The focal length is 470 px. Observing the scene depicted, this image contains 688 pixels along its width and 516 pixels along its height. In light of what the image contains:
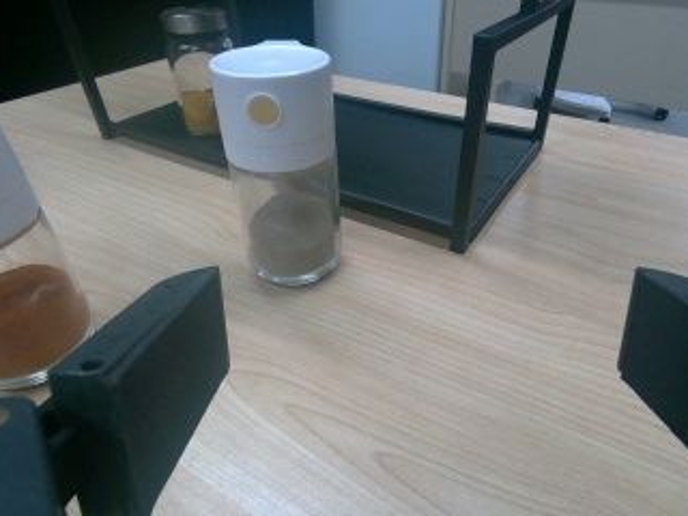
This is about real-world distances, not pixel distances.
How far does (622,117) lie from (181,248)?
2.294 m

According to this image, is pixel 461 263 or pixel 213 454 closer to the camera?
pixel 213 454

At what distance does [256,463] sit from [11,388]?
0.133 m

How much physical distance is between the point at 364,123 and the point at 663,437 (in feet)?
1.288

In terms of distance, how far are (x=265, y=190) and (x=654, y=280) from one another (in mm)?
205

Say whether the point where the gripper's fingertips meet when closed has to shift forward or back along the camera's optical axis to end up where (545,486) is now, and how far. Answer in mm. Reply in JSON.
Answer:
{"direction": "forward", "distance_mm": 78}

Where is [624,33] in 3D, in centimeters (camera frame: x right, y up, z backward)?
(80.3, 64.4, -126.8)

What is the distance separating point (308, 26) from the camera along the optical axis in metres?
1.923

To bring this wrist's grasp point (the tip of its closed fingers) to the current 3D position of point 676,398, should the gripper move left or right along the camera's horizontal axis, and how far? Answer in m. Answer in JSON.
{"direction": "right", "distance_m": 0.041}

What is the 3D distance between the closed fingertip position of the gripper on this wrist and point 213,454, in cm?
14.8

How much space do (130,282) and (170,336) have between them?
0.261m

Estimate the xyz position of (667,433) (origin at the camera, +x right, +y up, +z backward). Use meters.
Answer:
(0.150, -0.081, -0.203)

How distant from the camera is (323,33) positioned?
77.52 inches

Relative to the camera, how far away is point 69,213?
15.25 inches

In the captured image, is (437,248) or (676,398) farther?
(437,248)

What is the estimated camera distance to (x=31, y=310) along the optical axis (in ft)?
0.732

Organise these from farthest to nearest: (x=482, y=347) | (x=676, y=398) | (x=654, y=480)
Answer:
1. (x=482, y=347)
2. (x=654, y=480)
3. (x=676, y=398)

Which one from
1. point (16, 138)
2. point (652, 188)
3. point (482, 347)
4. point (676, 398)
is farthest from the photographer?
point (16, 138)

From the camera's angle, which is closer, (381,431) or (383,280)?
(381,431)

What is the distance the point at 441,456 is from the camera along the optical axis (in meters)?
0.203

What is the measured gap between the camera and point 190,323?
8.4 cm

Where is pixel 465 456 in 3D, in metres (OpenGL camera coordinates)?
(0.054, -0.088, -0.202)

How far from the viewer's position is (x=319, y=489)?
195 mm

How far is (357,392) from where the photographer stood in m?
0.233

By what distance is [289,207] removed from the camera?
0.861 ft

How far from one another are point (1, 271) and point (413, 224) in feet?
0.782

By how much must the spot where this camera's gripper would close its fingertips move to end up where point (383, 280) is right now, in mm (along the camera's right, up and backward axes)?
(8, -8, -189)
